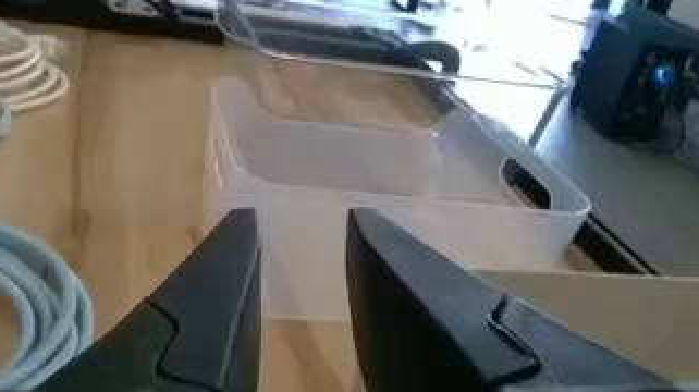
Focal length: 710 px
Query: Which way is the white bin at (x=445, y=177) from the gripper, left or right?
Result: right
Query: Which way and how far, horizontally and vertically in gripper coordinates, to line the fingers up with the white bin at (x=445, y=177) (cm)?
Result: right by 12.7 cm, down by 15.6 cm
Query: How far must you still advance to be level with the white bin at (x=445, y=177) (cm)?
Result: 36.6 cm
